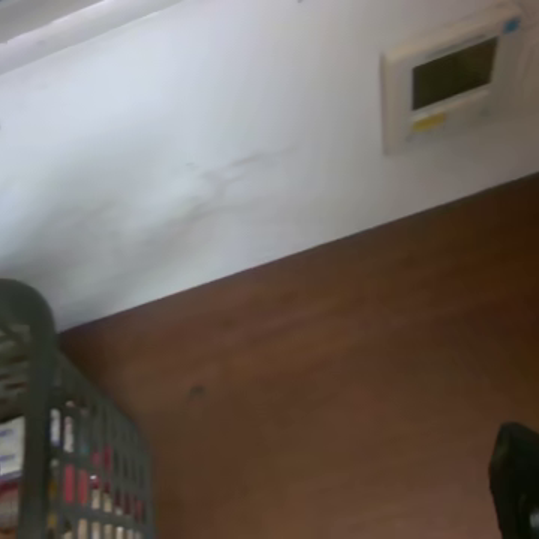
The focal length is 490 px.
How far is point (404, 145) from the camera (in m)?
0.522
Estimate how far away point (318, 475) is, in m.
0.509
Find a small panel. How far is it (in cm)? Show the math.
Location: (446, 72)
Endpoints: (384, 107), (521, 51)
Span in the image = √((521 - 384)² + (107 - 51)²) = 148 px
Actual span ≈ 13.3 cm
Distance from the camera = focal length × actual span / span in the image = 490 × 13.3 / 148 = 44.0 cm
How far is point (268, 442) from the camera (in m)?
0.538
